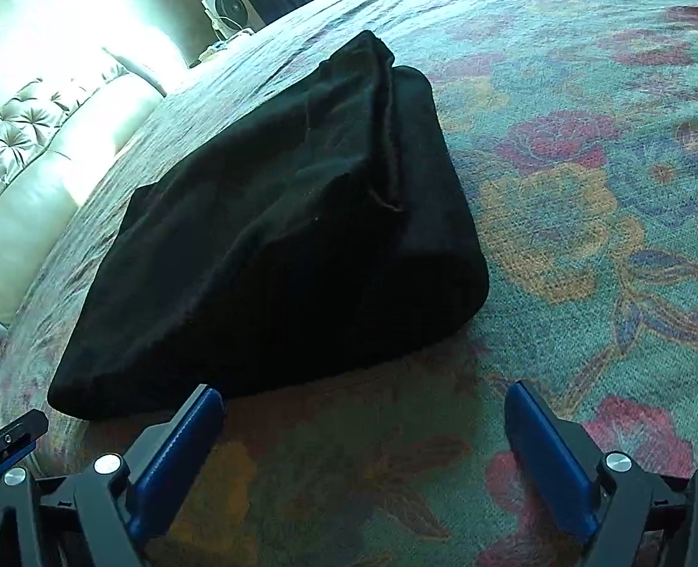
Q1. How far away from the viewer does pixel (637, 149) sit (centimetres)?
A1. Estimated at 13 centimetres.

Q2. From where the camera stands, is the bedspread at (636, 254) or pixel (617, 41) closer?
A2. Closer: the bedspread at (636, 254)

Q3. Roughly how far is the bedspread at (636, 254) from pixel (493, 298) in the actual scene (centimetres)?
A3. They're about 6 centimetres apart.

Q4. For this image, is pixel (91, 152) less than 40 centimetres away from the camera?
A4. Nope

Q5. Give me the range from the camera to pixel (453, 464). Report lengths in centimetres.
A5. Roughly 11 centimetres from the viewpoint.

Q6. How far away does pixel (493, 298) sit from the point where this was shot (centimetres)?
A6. 14 centimetres.

